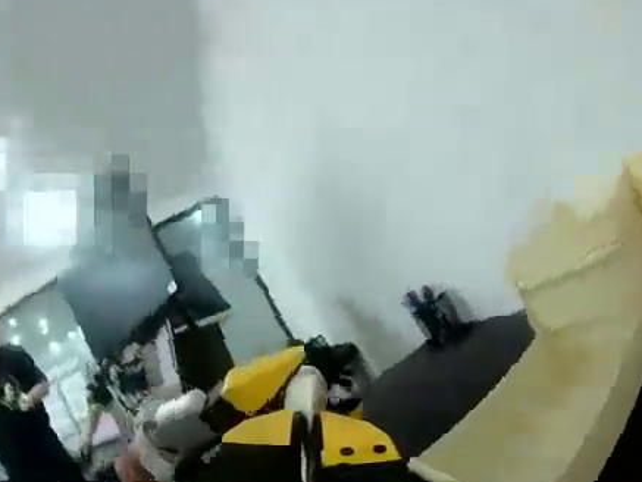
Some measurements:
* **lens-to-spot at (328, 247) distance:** 117.5 cm
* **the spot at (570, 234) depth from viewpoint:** 19.7 cm
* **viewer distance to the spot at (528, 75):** 31.8 cm
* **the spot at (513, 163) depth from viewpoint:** 41.3 cm
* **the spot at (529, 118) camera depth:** 35.2 cm
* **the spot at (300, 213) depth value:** 126.5 cm
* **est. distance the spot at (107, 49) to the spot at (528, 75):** 172.6 cm
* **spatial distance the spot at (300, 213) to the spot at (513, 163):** 93.6 cm
